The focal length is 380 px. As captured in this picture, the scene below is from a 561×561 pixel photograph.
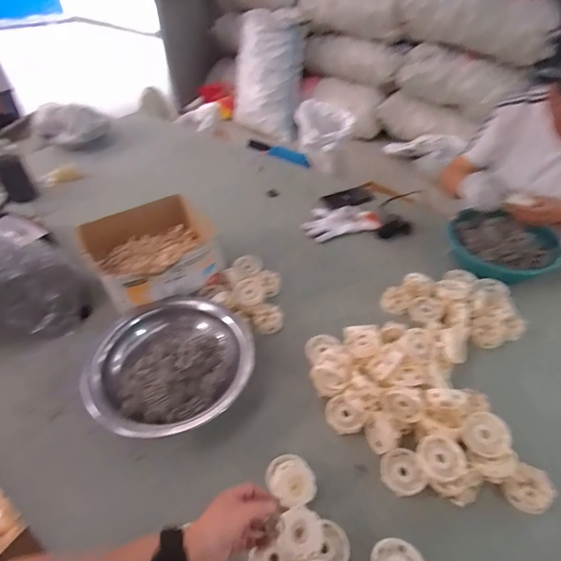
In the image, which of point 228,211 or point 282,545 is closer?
point 282,545

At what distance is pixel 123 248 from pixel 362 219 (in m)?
0.663

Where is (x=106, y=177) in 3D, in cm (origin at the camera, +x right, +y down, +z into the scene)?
(-61.7, -36.5, 136.0)

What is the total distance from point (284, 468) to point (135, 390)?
1.010ft

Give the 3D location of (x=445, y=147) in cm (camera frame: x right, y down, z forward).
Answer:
(111.9, -90.6, 260.6)

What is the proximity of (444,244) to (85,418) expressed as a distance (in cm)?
93.9

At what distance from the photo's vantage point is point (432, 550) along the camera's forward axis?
0.696m

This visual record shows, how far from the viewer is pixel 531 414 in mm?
785

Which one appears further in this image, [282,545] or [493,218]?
[493,218]

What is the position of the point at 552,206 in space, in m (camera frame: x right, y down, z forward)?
(0.619, -0.169, 0.872)

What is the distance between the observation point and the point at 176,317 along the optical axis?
2.730ft

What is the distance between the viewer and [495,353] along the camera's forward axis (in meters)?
0.882

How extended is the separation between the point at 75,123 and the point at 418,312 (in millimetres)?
1444

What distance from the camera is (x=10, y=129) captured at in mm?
1584

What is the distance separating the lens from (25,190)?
4.378 feet

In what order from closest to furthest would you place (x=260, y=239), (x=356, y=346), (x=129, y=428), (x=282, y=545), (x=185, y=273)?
(x=282, y=545) → (x=129, y=428) → (x=356, y=346) → (x=185, y=273) → (x=260, y=239)

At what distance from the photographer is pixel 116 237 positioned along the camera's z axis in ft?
3.158

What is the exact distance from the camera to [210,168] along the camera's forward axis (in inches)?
56.14

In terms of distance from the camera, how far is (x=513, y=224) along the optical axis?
36.78 inches

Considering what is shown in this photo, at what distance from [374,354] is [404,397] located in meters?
0.088

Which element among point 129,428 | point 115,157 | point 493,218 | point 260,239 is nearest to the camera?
point 129,428

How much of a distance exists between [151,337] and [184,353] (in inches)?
3.80

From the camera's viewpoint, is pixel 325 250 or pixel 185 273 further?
pixel 325 250
